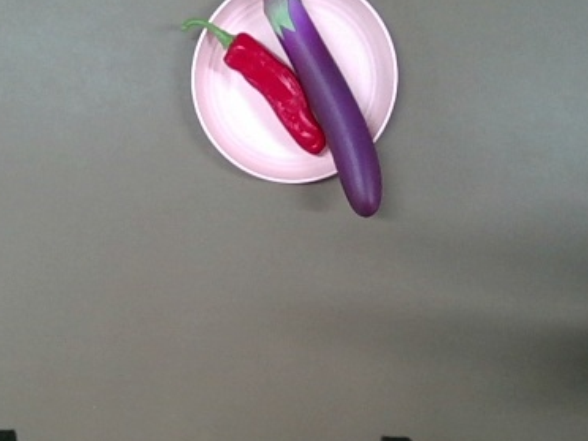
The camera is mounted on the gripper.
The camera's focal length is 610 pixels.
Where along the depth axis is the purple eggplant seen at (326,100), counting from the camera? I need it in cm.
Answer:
56.6cm
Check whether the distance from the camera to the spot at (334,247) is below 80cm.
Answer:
yep
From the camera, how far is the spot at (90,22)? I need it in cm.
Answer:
60.5cm
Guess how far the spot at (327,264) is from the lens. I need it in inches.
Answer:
25.6in
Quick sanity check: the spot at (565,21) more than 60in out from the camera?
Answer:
nope
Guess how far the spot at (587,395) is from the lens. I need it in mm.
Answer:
684mm
